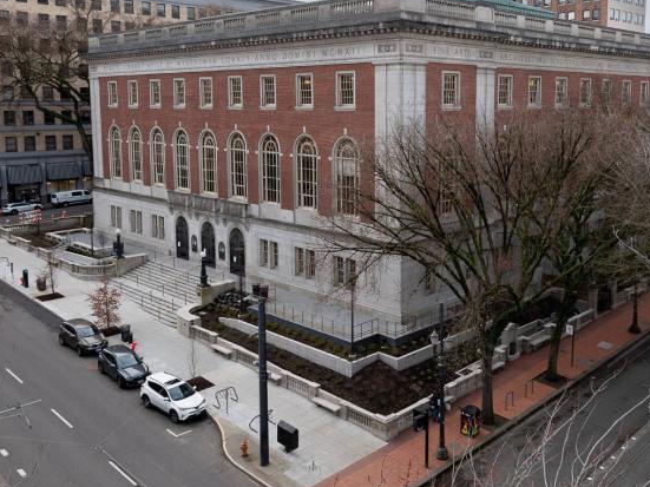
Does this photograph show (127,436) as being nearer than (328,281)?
Yes

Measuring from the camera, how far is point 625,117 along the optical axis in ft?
122

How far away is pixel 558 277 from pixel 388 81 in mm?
12458

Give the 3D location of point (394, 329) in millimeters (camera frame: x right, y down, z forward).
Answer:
(3342, 4135, 34161)

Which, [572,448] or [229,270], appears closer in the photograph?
[572,448]

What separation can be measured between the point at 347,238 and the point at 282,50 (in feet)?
39.2

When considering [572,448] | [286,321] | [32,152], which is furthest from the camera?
[32,152]

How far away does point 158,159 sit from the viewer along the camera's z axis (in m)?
51.0

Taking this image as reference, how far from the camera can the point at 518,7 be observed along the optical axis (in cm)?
4984

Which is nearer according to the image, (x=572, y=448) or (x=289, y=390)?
(x=572, y=448)

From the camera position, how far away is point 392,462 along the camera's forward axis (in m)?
24.3

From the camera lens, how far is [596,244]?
29.9m

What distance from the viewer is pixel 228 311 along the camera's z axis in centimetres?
3862

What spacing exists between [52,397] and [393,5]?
2277 cm

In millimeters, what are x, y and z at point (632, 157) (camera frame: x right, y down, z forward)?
(11202, -3134, 25748)

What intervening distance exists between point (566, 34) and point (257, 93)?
19744mm

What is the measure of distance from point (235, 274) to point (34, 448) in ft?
68.0

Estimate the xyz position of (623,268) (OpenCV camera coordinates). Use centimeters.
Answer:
(1079, 89, 2556)

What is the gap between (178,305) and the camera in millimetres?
40376

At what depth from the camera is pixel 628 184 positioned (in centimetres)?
2488

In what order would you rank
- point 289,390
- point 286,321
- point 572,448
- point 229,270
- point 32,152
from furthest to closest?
point 32,152, point 229,270, point 286,321, point 289,390, point 572,448

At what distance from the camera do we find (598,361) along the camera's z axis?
33.6 m

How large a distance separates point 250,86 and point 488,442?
24.8 meters
